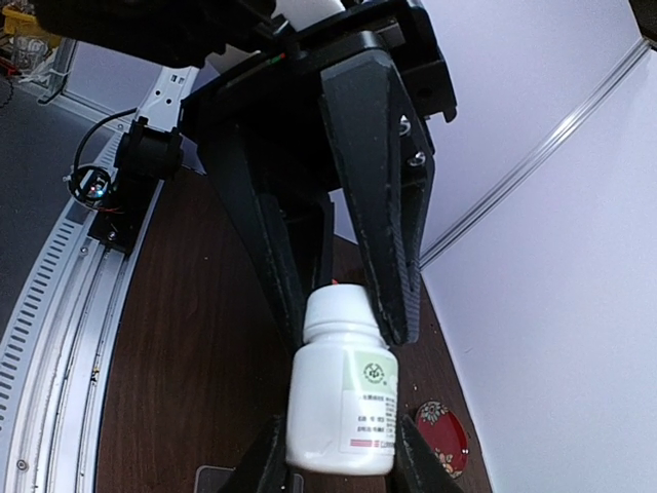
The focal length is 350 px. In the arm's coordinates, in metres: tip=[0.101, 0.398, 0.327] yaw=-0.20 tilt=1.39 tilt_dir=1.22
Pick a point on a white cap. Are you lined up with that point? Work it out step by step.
White cap: at (334, 303)
Where the gripper would land, going straight down: (339, 430)
Gap right in the picture ≈ -0.020 m
Gap up in the picture ≈ 0.023 m
Picture right, in the arm's axes = (cos(yaw), sin(yaw)) = (cos(-0.20), sin(-0.20)) = (0.980, -0.199)
Picture up, in the arm's axes = (-sin(yaw), cos(yaw)) = (0.199, 0.980)
Move = gap right × picture right + gap up × picture up = -0.020 × (0.980, -0.199) + 0.023 × (0.199, 0.980) = (-0.015, 0.027) m
Goal = tip + move = (0.101, 0.398) + (-0.015, 0.027) = (0.086, 0.425) m
Length of the move = √((-0.015)² + 0.027²) = 0.031 m
Lined up (within 0.02 m)? 0.031 ≥ 0.02, so no
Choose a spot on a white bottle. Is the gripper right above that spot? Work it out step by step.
White bottle: at (345, 372)
Where the gripper would land, going straight down: (339, 430)
Gap right in the picture ≈ -0.016 m
Gap up in the picture ≈ 0.003 m
Picture right, in the arm's axes = (cos(yaw), sin(yaw)) = (cos(-0.20), sin(-0.20)) = (0.980, -0.199)
Picture up, in the arm's axes = (-sin(yaw), cos(yaw)) = (0.199, 0.980)
Move = gap right × picture right + gap up × picture up = -0.016 × (0.980, -0.199) + 0.003 × (0.199, 0.980) = (-0.015, 0.006) m
Goal = tip + move = (0.101, 0.398) + (-0.015, 0.006) = (0.086, 0.404) m
Length of the move = √((-0.015)² + 0.006²) = 0.016 m
Lined up (within 0.02 m)? 0.016 < 0.02, so yes
